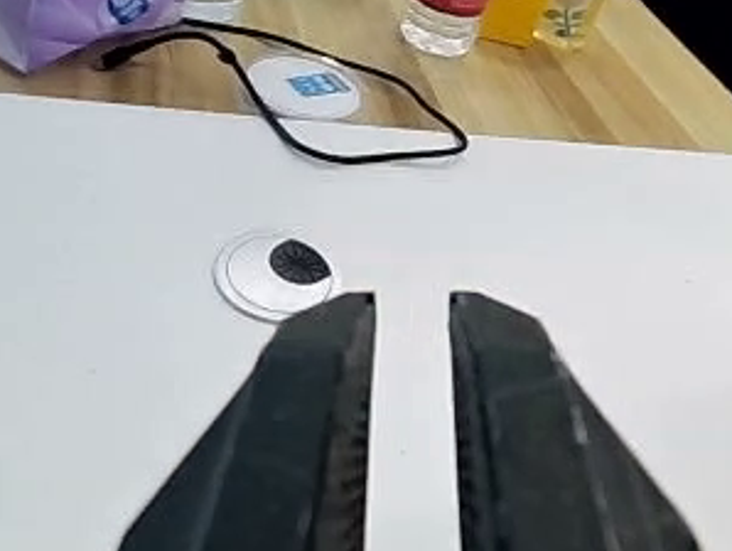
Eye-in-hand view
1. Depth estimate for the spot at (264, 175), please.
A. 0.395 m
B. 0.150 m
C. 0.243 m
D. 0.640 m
A
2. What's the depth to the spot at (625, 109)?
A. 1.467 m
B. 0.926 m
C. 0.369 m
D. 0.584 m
D
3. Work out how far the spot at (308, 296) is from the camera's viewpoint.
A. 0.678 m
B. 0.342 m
B
